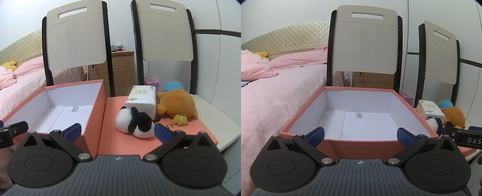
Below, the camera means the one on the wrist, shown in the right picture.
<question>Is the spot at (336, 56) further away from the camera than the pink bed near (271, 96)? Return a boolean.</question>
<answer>True</answer>
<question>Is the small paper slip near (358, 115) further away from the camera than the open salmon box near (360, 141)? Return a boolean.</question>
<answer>True</answer>
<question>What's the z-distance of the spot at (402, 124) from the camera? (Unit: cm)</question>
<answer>36.8 centimeters.</answer>
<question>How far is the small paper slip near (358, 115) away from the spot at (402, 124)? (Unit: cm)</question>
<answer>20.0 centimeters.</answer>
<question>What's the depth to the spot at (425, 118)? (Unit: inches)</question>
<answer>13.5 inches.</answer>
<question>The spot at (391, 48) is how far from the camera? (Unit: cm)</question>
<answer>46.8 centimeters.</answer>
